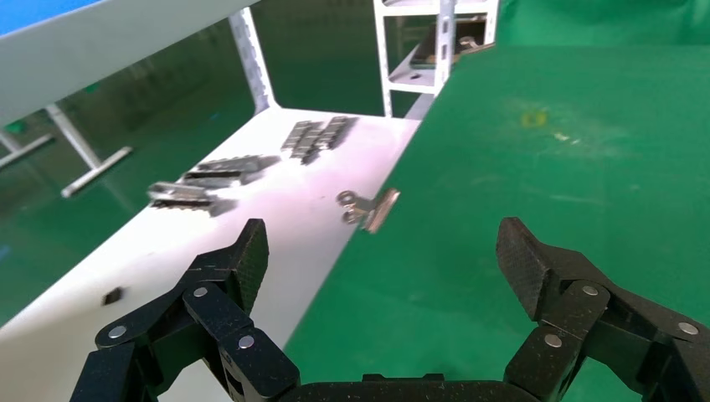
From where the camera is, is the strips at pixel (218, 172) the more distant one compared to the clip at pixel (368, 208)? Yep
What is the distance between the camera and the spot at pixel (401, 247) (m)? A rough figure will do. ~0.36 meters
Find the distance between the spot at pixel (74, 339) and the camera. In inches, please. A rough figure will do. ~18 inches
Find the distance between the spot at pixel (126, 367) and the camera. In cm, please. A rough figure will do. ~8 centimeters
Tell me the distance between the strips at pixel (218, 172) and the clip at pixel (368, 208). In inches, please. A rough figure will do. ~14 inches
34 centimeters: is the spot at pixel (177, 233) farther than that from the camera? Yep
